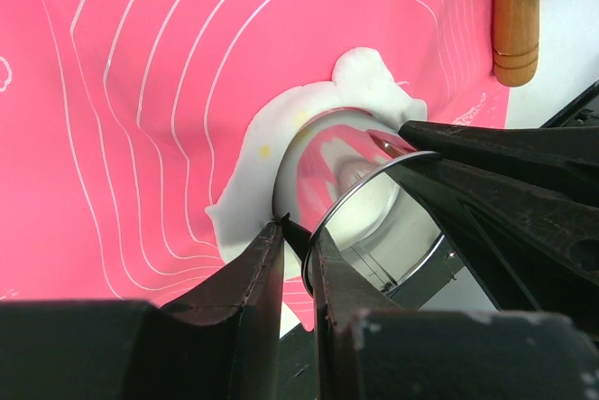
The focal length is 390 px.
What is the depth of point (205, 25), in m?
0.169
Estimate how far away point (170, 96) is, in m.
0.176
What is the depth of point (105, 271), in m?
0.202
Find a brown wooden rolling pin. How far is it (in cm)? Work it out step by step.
Position in the image: (514, 4)
Edges: (493, 26), (538, 26)
Size in pixels = 538 - 493 = 45 px
Physical size ≈ 2.9 cm
Distance from the camera = focal length × physical size / size in pixels = 390 × 2.9 / 45 = 25.1 cm
